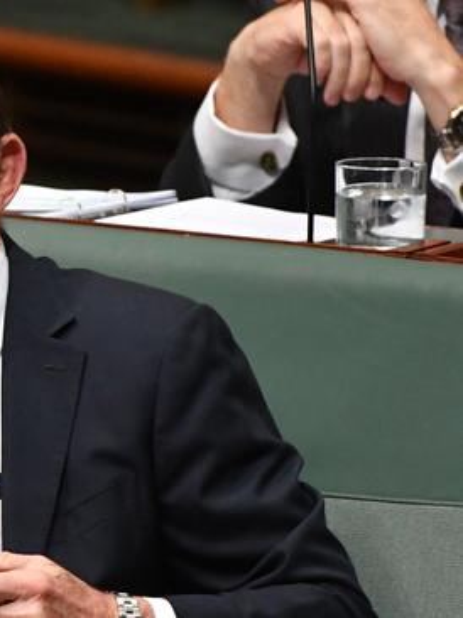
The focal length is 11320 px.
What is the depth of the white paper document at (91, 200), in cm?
909.2
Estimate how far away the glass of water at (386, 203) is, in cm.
895.4
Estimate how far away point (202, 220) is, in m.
9.063
